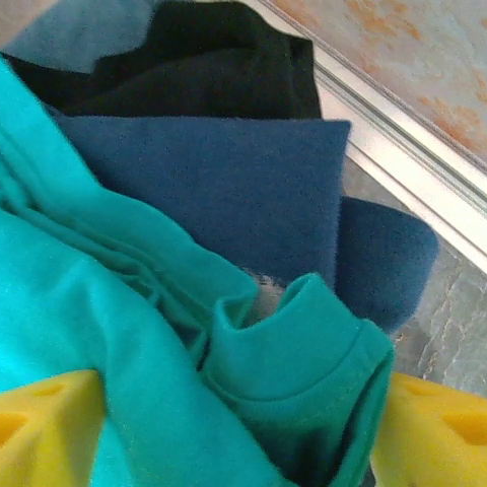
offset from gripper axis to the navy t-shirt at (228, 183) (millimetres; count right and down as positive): -1, -39
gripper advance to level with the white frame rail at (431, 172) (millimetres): 145
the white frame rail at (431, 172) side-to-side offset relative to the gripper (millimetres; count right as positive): 110
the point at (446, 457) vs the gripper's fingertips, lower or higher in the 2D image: lower
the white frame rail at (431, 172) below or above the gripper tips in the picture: above
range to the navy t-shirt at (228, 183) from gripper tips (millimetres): 53
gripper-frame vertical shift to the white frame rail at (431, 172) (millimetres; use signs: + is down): -10
